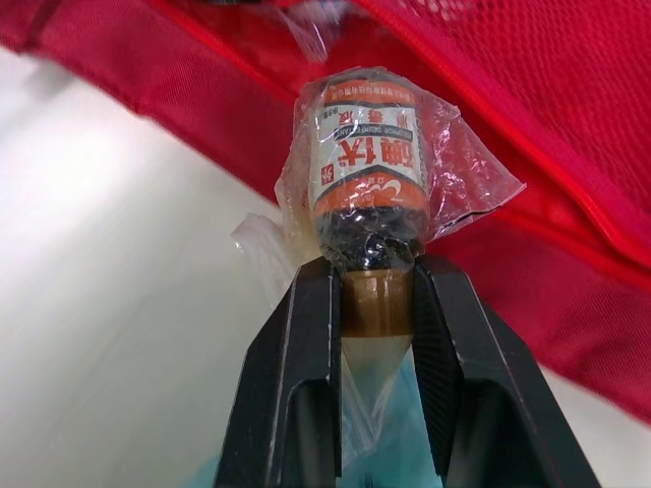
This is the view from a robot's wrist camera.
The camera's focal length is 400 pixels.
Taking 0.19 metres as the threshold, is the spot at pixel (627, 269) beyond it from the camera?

no

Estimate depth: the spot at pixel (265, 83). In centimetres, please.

15.9

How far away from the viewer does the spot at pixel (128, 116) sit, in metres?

0.162

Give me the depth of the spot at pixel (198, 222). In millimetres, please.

149

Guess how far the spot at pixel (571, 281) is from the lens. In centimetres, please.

13.5

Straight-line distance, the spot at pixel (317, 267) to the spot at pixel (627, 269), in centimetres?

12.3

